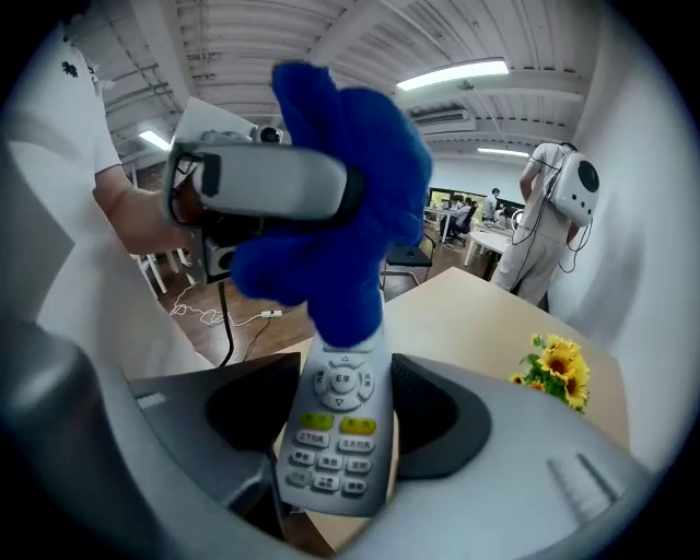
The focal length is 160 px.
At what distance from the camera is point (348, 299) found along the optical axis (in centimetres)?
9.4

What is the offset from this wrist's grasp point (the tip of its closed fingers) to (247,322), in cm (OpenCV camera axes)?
(-95.5, 39.1, 126.9)

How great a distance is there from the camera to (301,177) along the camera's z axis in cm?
6.2

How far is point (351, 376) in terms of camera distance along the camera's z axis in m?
0.063

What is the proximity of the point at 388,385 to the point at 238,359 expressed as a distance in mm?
1411

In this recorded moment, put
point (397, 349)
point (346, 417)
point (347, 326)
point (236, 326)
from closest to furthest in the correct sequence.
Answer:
point (346, 417) < point (347, 326) < point (397, 349) < point (236, 326)

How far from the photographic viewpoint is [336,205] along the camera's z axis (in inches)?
2.69

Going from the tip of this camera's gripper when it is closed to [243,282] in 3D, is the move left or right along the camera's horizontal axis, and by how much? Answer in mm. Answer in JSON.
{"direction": "left", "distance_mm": 49}

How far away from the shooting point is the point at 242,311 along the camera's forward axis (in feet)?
4.908

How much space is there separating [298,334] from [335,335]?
4.395 ft

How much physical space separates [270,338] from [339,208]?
1.444 metres

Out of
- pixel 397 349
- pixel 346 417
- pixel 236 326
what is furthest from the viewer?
pixel 236 326

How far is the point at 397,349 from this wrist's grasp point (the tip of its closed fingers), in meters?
0.352

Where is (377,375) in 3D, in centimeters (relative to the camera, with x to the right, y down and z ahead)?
(1.3, 4.5, 6.6)

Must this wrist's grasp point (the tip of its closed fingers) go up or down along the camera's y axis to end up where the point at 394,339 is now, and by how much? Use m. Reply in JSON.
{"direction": "down", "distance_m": 0.127}

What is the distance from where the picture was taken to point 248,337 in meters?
1.217

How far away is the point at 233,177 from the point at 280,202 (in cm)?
2.9

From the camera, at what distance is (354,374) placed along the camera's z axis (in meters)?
0.064

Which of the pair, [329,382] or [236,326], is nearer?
[329,382]

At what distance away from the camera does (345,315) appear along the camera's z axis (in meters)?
0.097

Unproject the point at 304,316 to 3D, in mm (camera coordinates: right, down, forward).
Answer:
(-422, 388, 1477)

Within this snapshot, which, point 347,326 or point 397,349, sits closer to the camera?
point 347,326

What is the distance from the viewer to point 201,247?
4.25 inches

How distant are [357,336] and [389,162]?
0.098 meters

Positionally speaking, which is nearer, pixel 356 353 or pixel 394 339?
pixel 356 353

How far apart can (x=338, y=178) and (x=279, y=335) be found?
1443 millimetres

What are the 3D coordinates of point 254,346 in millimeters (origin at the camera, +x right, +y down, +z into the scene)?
(-764, 570, 1149)
